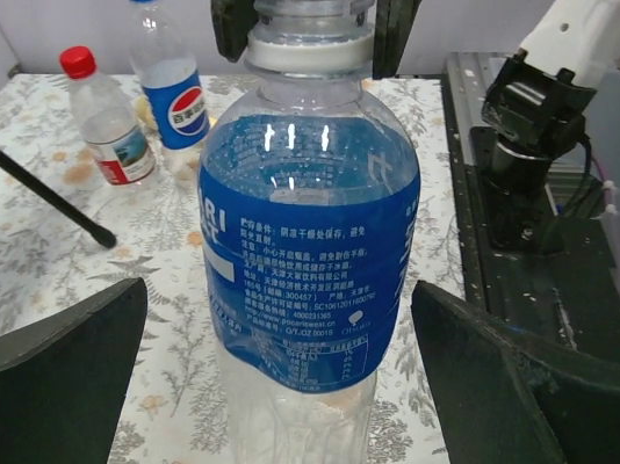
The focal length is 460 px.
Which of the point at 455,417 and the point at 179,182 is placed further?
the point at 179,182

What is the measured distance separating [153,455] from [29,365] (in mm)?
316

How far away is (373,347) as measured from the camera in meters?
0.134

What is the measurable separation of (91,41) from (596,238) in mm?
788

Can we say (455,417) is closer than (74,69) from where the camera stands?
Yes

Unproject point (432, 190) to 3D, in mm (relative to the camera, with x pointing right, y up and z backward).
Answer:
(141, 48, -536)

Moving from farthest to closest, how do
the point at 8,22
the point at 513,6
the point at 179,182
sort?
the point at 8,22
the point at 513,6
the point at 179,182

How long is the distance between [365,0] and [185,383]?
362mm

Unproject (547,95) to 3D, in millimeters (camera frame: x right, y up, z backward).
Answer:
(209, 120, -412)

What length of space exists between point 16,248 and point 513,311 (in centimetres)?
52.7

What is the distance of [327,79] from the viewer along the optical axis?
0.102m

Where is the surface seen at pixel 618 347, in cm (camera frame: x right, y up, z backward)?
(26.5, -10.0, -40.3)

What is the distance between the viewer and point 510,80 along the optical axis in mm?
435

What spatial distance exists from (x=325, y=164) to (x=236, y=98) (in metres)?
0.613

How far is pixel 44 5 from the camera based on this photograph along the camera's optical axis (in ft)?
2.319

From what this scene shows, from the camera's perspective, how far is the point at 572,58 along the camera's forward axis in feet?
1.293

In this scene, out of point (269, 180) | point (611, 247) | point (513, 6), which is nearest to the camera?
point (269, 180)

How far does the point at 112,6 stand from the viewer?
0.703 m

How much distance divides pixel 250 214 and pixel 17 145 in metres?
0.664

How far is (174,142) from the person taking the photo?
0.489 meters

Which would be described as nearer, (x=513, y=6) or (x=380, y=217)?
(x=380, y=217)

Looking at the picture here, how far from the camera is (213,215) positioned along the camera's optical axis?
4.45 inches

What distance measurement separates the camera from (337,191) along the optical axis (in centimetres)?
10.3
